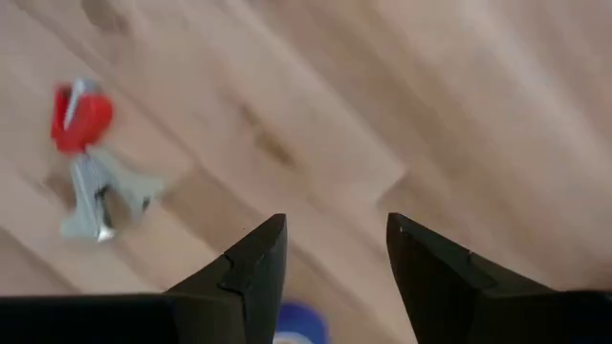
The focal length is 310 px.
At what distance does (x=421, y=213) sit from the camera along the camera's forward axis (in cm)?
20.9

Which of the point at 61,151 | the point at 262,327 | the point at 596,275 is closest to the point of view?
the point at 262,327

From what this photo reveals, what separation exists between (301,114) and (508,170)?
0.464 feet

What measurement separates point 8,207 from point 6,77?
0.276 feet

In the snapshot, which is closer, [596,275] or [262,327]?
[262,327]

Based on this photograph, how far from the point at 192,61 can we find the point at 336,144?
0.102m

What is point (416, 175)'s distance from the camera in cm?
20.4

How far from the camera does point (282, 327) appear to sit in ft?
0.658

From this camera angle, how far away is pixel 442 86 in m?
0.194

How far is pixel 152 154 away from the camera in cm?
19.9

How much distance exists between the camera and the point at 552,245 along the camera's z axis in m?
0.214

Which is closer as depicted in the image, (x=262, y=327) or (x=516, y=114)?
(x=262, y=327)

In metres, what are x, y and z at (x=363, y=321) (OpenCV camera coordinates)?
(0.039, 0.108, 0.223)

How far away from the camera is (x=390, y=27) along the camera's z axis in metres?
0.187

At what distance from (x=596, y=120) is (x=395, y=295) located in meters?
0.175

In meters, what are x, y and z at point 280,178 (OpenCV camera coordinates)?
(-0.019, 0.004, 0.203)

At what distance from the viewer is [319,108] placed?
0.196 meters

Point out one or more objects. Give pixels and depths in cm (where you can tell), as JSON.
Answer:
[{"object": "dark blue tape roll", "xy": [301, 332]}, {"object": "red-and-silver staple remover", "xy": [91, 162], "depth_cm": 20.0}]
